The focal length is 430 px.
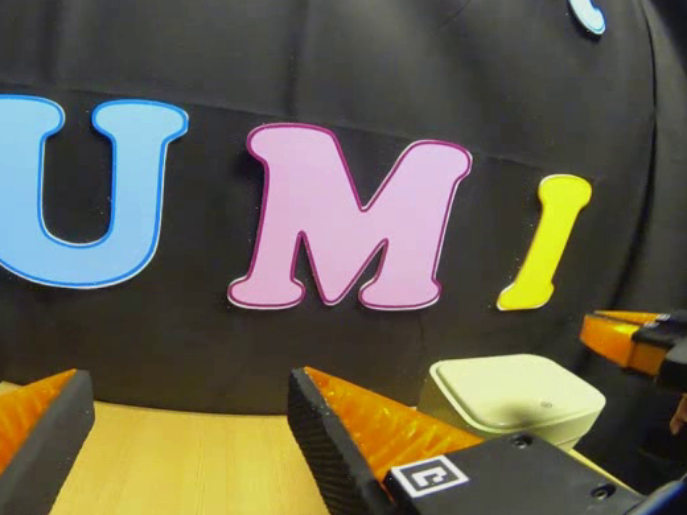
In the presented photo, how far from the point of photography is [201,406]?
0.730m

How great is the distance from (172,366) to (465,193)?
22.88 inches

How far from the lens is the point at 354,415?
12.4cm

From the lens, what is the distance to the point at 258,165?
0.547 metres

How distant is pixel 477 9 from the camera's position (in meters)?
0.598

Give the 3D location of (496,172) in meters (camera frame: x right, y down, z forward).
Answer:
(0.274, -0.149, 0.694)

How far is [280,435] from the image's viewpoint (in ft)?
2.445

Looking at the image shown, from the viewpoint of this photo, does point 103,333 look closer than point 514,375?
No

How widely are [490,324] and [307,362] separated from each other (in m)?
0.366

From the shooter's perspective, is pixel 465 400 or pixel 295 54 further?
pixel 295 54

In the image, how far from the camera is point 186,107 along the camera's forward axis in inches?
19.09

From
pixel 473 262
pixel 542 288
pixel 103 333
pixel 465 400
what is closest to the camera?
pixel 465 400

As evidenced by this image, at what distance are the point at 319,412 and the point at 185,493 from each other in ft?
1.909

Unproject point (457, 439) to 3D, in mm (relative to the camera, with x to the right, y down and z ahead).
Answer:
(37, 58, 109)

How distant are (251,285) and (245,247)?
0.223 ft

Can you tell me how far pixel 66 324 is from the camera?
56.0 centimetres

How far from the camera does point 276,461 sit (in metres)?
0.663

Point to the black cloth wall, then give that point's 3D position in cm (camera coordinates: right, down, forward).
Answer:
[210,31], at (-15.7, -34.1, 46.7)
